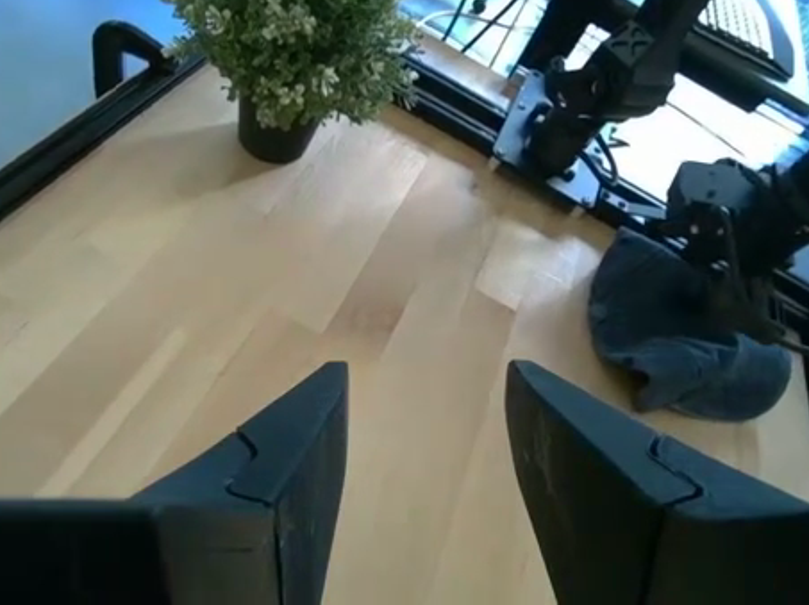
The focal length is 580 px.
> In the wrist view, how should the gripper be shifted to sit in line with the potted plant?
Left by 6.4 cm / up by 8.8 cm
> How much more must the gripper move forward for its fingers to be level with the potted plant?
31.7 cm
